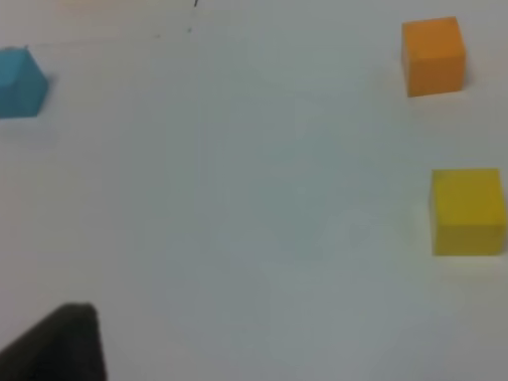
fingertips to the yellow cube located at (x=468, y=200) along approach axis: 8.3 inches
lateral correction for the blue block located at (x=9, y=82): left
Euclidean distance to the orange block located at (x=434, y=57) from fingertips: 13.0 inches
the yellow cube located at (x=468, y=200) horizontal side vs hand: right
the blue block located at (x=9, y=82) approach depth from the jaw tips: 13.0 inches
